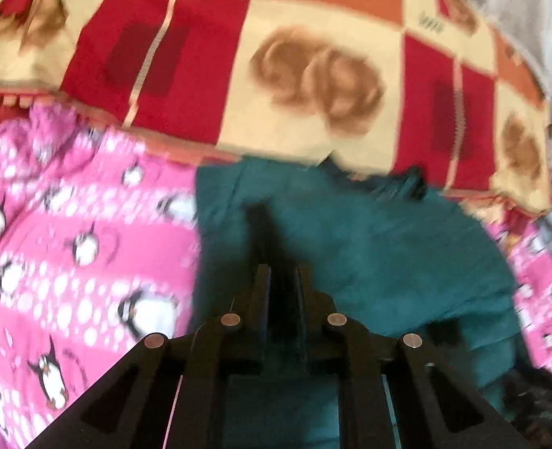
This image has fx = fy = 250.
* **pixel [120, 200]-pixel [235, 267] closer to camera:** pixel [235, 267]
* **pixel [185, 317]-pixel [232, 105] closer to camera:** pixel [185, 317]
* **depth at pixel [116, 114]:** 26.8 cm
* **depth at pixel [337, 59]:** 30.1 cm
